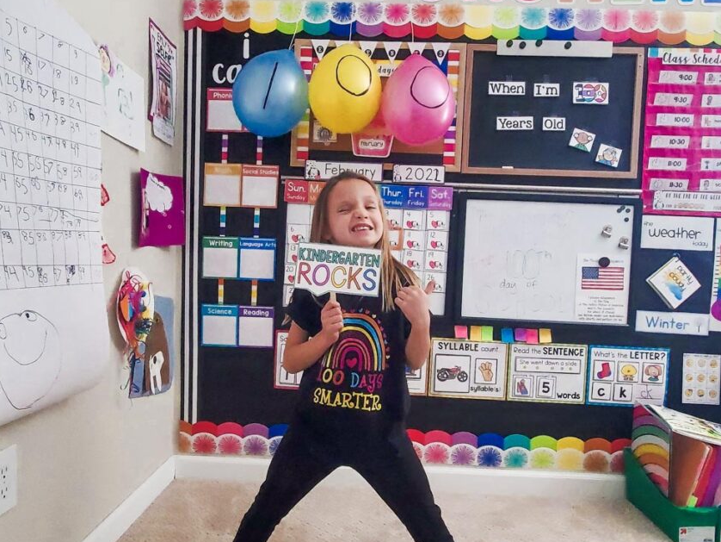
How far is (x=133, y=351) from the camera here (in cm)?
166

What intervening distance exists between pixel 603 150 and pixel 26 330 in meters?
1.87

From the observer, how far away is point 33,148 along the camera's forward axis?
3.74 feet

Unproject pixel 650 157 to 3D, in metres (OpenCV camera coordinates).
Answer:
(1.09, -0.42, 1.90)

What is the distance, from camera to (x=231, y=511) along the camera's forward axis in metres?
1.77

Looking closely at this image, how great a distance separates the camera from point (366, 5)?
196 cm

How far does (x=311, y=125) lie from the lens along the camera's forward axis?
195cm

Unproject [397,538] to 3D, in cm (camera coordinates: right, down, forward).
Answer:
(12, 85, 162)

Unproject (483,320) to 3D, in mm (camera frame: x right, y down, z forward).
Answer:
(471, 190, 1943)

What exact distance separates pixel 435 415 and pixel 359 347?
0.89 metres

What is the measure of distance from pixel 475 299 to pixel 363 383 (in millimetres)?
850

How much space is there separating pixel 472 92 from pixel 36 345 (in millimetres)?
1601

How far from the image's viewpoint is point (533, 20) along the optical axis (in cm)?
191

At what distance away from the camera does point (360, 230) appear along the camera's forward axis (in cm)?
126

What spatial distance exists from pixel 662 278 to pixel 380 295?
1.27 meters

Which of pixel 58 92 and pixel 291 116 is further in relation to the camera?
pixel 291 116

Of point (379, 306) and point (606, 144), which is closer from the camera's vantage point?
point (379, 306)

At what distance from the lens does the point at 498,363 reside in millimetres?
1950

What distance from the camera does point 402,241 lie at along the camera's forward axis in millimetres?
1950

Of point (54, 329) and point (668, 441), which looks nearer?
point (54, 329)

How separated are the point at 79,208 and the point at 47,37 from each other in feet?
1.24
